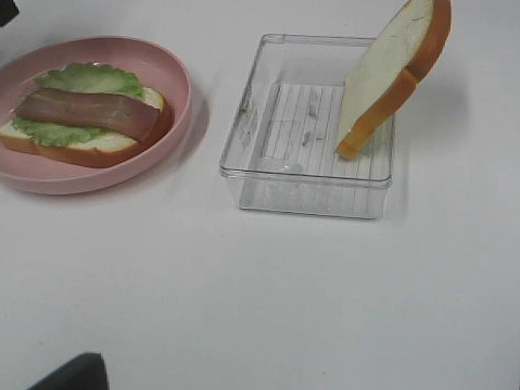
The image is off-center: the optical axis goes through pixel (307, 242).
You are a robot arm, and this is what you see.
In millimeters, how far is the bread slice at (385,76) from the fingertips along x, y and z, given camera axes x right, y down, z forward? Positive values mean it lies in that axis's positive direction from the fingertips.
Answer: (62, -161, 310)
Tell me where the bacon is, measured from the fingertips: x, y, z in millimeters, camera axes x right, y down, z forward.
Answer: (-163, -140, 347)
